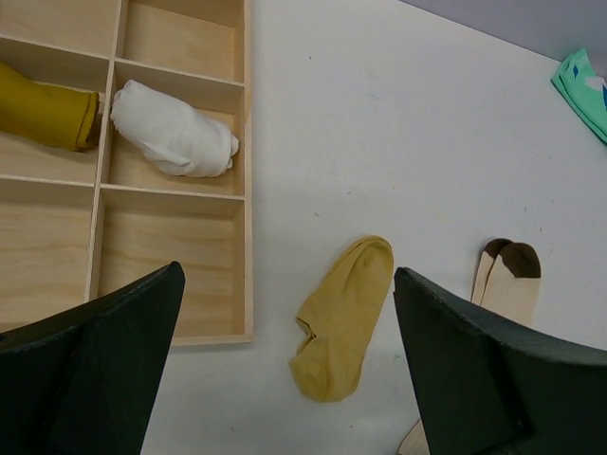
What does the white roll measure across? approximately 5.6 centimetres
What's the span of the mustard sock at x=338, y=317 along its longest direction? approximately 15.5 centimetres
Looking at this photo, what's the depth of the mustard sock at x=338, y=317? approximately 34.4 centimetres
